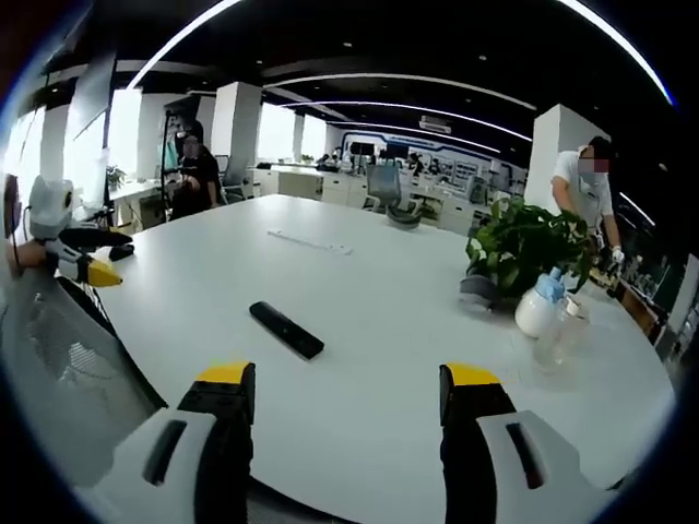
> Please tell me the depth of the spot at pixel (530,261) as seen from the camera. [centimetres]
Roughly 39.8 cm from the viewpoint.
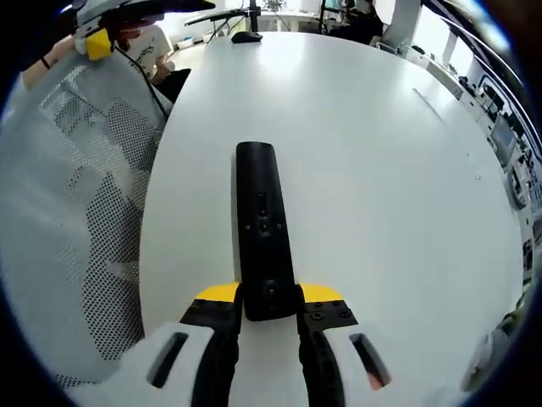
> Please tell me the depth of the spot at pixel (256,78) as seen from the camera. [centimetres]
Roughly 25.6 cm from the viewpoint.
